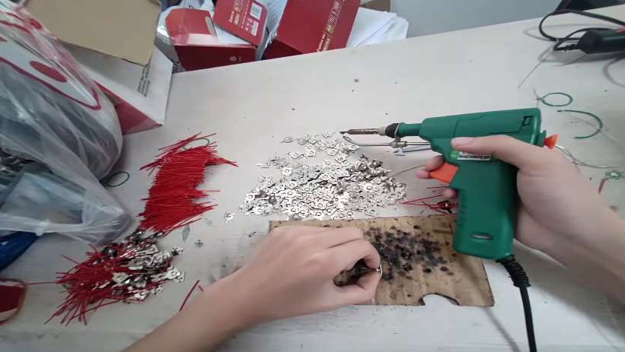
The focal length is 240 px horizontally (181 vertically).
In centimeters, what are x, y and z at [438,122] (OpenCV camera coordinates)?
(11.2, -6.2, 22.3)

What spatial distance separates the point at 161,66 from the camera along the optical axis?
492 mm

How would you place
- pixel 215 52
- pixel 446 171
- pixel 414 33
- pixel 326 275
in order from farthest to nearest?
1. pixel 414 33
2. pixel 215 52
3. pixel 446 171
4. pixel 326 275

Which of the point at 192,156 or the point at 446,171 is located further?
the point at 192,156

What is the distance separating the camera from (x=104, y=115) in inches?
11.73

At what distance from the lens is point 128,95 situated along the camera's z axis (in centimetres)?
38.1

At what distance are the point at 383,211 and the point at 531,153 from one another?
0.138 m

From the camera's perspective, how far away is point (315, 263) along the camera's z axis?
0.158m

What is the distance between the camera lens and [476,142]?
0.182 m

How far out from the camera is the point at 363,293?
18.2 centimetres

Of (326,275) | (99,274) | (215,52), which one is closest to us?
(326,275)

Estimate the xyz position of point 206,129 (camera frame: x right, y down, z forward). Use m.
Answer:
(-0.163, -0.091, 0.400)

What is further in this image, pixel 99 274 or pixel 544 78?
pixel 544 78

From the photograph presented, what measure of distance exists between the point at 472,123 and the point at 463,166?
4.5cm

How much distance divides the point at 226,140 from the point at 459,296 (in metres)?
0.376

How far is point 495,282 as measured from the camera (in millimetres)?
188

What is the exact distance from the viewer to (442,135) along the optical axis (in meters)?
0.218

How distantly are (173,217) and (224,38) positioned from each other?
2.457 ft

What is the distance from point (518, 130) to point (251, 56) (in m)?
0.862

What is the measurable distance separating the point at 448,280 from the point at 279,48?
89.9cm

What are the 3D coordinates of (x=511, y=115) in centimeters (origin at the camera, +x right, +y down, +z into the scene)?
(14.8, -5.9, 18.5)

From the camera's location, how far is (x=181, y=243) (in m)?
0.281

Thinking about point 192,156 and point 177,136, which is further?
point 177,136
